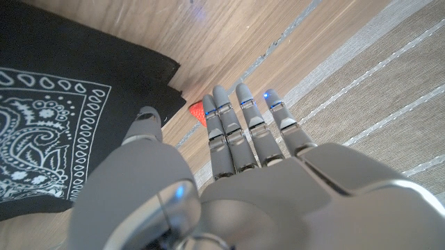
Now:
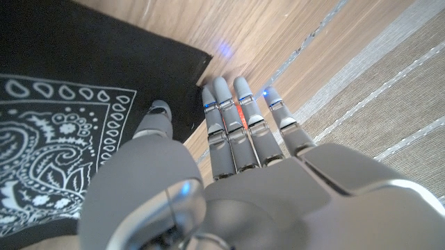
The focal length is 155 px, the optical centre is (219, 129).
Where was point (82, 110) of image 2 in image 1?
[60, 98]
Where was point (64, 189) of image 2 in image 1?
[41, 167]
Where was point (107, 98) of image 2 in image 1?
[83, 90]
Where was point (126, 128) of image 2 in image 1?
[102, 117]
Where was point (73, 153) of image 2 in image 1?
[51, 135]
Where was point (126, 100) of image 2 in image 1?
[102, 94]
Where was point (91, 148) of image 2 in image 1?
[68, 132]
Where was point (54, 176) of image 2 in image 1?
[32, 154]
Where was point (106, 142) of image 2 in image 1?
[82, 127]
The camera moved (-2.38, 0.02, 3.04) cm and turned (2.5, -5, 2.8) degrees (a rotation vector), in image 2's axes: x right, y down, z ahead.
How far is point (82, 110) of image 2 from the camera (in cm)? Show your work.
Match in image 1: (60, 98)
Lens distortion: small
Corrected for the turn = (60, 98) rotated by (-2.5, 5, -2.8) degrees = (85, 114)
Disparity in y = 114 - 110 = 4 px, too small to triangulate
Depth ≈ 11.0 cm
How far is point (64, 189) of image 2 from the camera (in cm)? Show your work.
Match in image 1: (41, 167)
Lens distortion: small, but non-square pixels can throw off triangulation
Depth ≈ 13.7 cm
